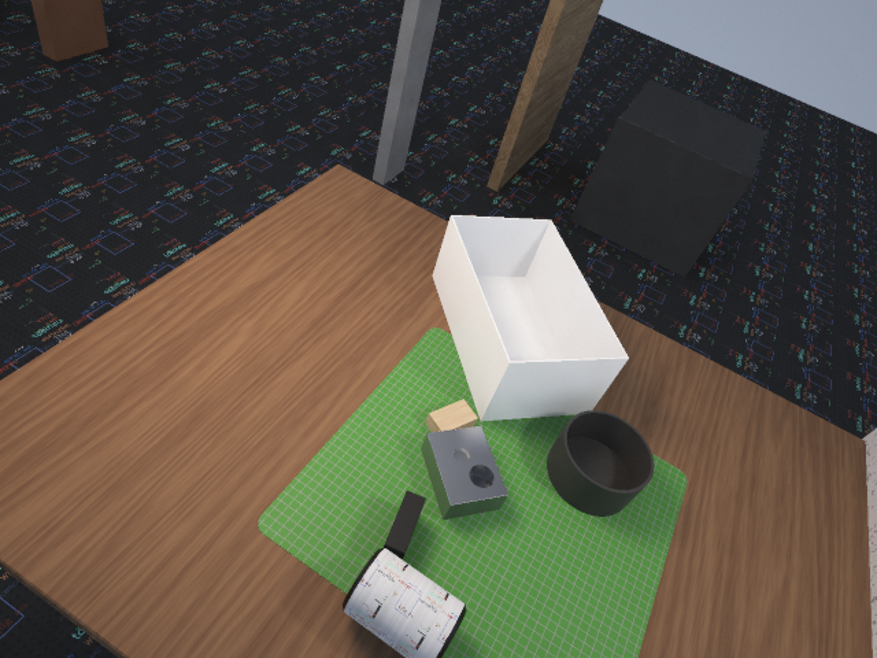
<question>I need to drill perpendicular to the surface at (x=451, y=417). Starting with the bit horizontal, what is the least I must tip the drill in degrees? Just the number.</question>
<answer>90</answer>
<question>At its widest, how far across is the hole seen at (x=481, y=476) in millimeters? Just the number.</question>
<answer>32</answer>
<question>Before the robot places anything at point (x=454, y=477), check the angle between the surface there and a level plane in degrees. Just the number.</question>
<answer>0</answer>
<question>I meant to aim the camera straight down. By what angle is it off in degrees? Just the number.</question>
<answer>45</answer>
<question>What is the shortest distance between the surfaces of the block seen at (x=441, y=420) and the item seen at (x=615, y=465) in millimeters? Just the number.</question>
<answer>111</answer>
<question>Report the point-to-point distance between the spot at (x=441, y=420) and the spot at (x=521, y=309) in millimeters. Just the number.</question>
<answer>310</answer>
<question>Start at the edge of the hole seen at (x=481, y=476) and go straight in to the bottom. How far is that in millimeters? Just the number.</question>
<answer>28</answer>
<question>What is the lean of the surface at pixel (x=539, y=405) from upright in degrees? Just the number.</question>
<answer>0</answer>
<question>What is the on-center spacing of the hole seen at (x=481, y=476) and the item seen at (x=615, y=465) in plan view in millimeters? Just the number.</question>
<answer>176</answer>
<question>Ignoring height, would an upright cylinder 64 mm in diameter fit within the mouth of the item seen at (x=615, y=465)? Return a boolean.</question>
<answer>true</answer>
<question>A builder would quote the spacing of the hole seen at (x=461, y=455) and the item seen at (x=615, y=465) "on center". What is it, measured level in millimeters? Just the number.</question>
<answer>196</answer>
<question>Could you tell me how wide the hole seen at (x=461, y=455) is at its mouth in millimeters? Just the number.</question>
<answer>21</answer>
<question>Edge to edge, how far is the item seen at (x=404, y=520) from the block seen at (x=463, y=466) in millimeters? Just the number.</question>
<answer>28</answer>
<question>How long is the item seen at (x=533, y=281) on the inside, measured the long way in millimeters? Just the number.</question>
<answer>300</answer>
